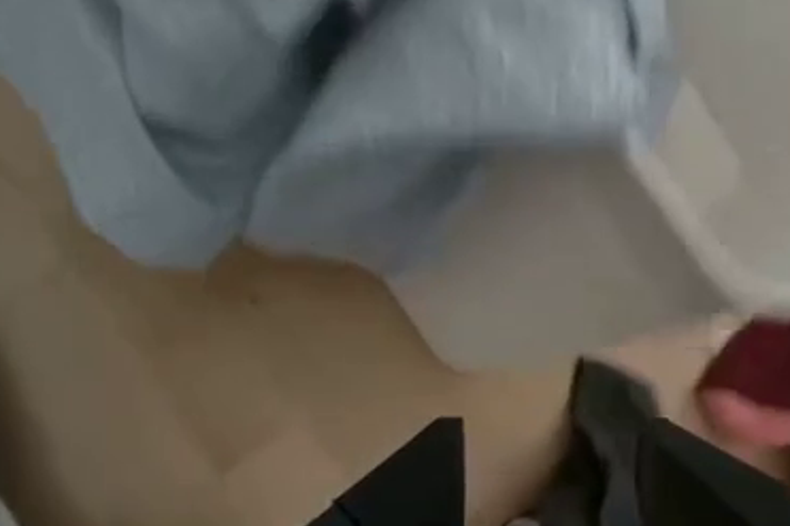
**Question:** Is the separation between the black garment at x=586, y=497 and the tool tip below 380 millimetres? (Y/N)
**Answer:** Y.

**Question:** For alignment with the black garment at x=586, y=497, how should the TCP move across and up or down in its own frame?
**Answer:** 41 millimetres right; 158 millimetres down.

